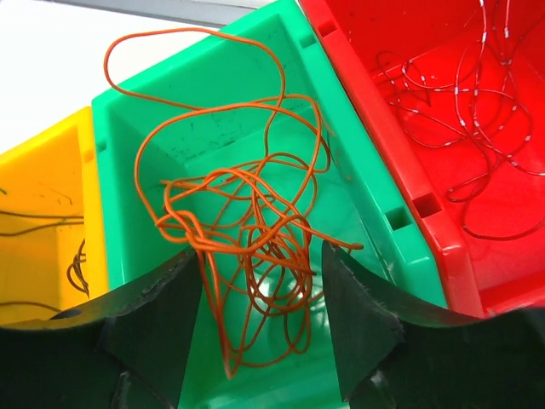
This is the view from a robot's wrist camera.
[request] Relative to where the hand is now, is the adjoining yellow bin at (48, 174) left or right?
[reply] left
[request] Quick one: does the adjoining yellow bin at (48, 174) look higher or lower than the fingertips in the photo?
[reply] higher
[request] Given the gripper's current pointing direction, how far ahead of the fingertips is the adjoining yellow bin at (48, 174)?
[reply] 67 mm
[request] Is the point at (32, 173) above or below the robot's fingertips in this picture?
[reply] above
